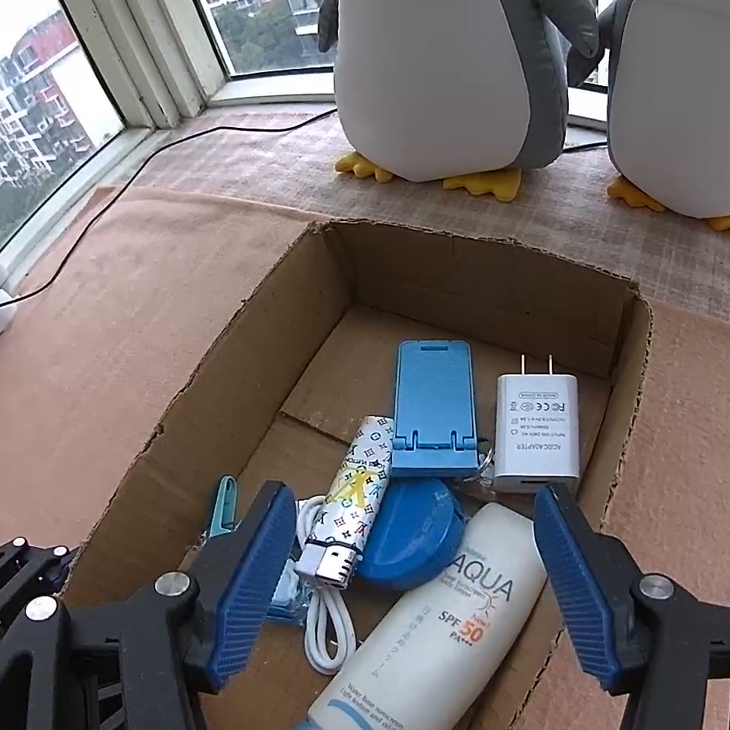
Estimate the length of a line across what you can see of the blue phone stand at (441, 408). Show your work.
Actual span ≈ 3.7 cm
Edges: (394, 408), (475, 408)
Span in pixels = 475 - 394 = 81 px
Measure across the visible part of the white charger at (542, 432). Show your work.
Actual span ≈ 3.4 cm
Edges: (495, 432), (579, 432)
Span in pixels = 579 - 495 = 84 px
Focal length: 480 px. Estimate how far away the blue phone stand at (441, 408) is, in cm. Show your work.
Distance = focal length * actual span / span in pixels = 480 * 3.7 / 81 = 21.9 cm
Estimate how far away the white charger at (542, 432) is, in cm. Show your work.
Distance = focal length * actual span / span in pixels = 480 * 3.4 / 84 = 19.4 cm
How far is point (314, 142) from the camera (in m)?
0.414
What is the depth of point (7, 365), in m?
0.334
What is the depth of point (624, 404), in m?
0.169
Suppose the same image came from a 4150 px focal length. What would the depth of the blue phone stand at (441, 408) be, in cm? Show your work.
Distance = focal length * actual span / span in pixels = 4150 * 3.7 / 81 = 189.6 cm
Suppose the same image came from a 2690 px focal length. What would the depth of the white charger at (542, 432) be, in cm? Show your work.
Distance = focal length * actual span / span in pixels = 2690 * 3.4 / 84 = 108.9 cm
